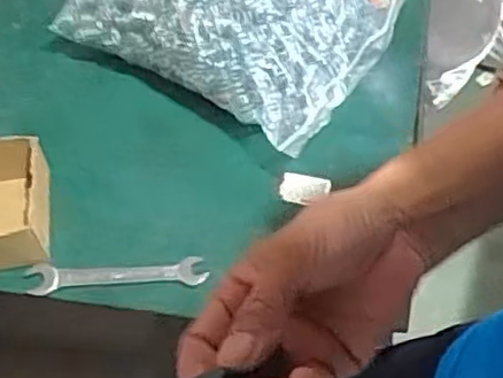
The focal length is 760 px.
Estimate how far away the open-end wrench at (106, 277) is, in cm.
58.5
